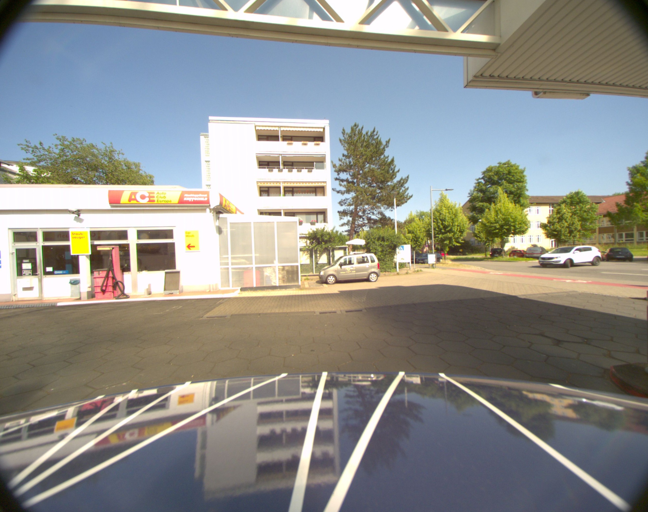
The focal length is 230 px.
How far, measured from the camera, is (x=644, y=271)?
14.4m

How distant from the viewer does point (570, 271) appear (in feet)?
54.7

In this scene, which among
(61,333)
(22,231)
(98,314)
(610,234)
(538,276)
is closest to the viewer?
(61,333)

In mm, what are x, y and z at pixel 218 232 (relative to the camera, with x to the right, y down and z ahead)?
(-4797, -1146, 10203)

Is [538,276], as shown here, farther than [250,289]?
Yes

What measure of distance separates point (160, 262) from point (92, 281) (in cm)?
536

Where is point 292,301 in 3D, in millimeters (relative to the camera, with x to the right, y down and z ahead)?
(-1212, 1599, 8478)

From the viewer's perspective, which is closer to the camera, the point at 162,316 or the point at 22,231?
the point at 162,316

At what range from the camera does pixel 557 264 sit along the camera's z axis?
1796 cm

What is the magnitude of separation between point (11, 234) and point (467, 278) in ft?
68.2

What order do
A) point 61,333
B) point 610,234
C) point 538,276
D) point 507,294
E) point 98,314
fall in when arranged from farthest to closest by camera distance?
point 610,234
point 538,276
point 507,294
point 98,314
point 61,333

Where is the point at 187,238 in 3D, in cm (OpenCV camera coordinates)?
(-588, -84, 968)

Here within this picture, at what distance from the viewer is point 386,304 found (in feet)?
25.0

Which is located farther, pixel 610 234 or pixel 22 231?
pixel 610 234

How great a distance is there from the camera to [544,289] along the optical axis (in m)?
8.92

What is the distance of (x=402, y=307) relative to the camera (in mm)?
7064

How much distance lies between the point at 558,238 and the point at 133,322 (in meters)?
42.3

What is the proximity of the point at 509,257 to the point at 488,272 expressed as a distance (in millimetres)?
15658

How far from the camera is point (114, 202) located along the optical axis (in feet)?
29.4

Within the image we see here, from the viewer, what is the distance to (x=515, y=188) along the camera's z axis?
4797 centimetres

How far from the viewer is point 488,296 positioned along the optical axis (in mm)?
8039

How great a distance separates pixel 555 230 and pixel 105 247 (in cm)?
4289

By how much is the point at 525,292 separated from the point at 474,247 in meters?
55.4
